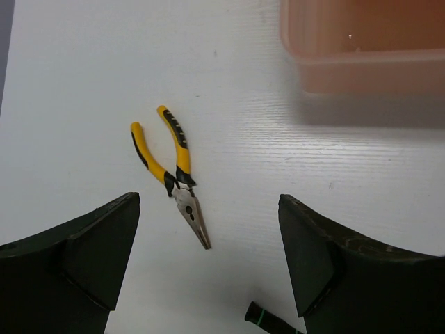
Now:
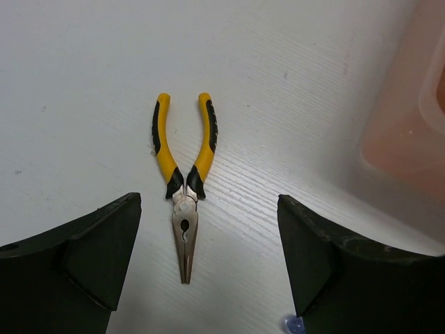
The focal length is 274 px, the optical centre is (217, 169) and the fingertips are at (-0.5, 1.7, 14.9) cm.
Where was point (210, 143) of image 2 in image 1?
[180, 143]
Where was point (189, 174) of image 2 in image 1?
[176, 173]
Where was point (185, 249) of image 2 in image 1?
[196, 226]
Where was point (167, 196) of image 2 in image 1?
[170, 195]
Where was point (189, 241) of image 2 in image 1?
[196, 219]
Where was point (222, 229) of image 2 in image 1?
[219, 200]
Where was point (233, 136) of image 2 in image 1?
[196, 126]
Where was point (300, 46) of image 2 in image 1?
[217, 20]
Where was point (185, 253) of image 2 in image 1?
[198, 228]
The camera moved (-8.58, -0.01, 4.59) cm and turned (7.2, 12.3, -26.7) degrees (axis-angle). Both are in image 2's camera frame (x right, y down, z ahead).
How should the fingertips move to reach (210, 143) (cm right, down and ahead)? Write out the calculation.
Same point in image 1: (180, 143)
Lens distortion: small
Corrected for the turn = (180, 143) rotated by (-7.2, -12.3, 26.7) degrees = (129, 148)
Parallax in x = 129 - 210 = -81 px
Pixels from centre = 129 - 217 = -88 px
Depth = (focal length × move right - pixels from centre × move ahead) / parallax = (274 × (-8.58) - (-88) × 4.59) / (-81) = (-2350.92 - (-403.92)) / (-81) = -1947 / (-81) = 24.0 cm
Right of the camera = (x - centre x) × depth / focal length = (210 - 217) × 24.0 / 274 = -0.6 cm
Down from the camera = (y - centre y) × depth / focal length = (143 - 169) × 24.0 / 274 = -2.3 cm
Offset = (right, down, depth) - fingertips = (-0.6, -2.3, 24.0) - (-0.5, 1.7, 14.9) = (-0.1, -4.0, 9.1) cm
Between the fingers? no
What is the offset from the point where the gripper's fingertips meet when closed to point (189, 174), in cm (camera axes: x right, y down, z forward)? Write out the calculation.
Same point in image 1: (176, 173)
Lens distortion: small
Corrected for the turn = (176, 173) rotated by (-7.2, -12.3, 26.7) degrees = (109, 174)
Parallax in x = 109 - 189 = -80 px
Pixels from centre = 109 - 217 = -108 px
Depth = (focal length × move right - pixels from centre × move ahead) / parallax = (274 × (-8.58) - (-108) × 4.59) / (-80) = (-2350.92 - (-495.72)) / (-80) = -1855.2 / (-80) = 23.2 cm
Right of the camera = (x - centre x) × depth / focal length = (189 - 217) × 23.2 / 274 = -2.4 cm
Down from the camera = (y - centre y) × depth / focal length = (174 - 169) × 23.2 / 274 = 0.4 cm
Offset = (right, down, depth) - fingertips = (-2.4, 0.4, 23.2) - (-0.5, 1.7, 14.9) = (-1.9, -1.3, 8.3) cm
Between the fingers? no
